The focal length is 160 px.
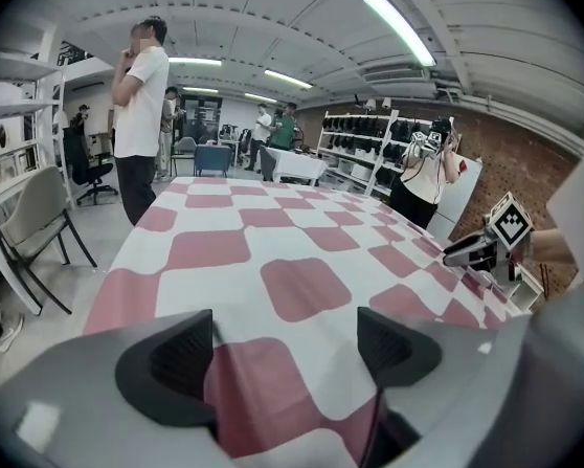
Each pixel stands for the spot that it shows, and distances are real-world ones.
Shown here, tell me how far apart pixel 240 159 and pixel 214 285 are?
550.4 cm

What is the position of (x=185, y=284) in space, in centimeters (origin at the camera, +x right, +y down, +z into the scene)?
(-9.0, 4.3, 11.5)

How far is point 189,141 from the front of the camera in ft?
8.438

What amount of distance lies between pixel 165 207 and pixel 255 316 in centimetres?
22.2

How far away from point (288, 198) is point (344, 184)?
3.376m

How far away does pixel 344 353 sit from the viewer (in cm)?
10.0

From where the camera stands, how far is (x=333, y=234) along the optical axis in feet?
0.835

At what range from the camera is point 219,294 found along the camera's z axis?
0.117 meters

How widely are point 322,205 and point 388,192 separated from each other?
8.933 ft

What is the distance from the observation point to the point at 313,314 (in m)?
0.121

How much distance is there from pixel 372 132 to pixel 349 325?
3.546m

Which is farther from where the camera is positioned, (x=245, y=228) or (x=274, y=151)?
(x=274, y=151)

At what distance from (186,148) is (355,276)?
3669 millimetres

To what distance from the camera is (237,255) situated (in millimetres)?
161

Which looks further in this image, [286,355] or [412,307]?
[412,307]

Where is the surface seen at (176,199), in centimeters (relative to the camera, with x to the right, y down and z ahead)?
(-20.2, -6.1, 23.6)

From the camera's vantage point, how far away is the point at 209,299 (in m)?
0.110

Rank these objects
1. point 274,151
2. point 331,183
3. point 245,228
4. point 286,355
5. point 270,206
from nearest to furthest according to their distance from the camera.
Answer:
point 286,355, point 245,228, point 270,206, point 274,151, point 331,183

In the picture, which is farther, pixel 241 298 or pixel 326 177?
pixel 326 177

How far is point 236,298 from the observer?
0.388 ft

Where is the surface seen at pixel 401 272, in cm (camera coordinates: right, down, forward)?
(16.1, 5.7, 20.2)

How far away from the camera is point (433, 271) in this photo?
22.5 centimetres

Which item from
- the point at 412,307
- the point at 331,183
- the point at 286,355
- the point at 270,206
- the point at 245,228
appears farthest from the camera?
the point at 331,183
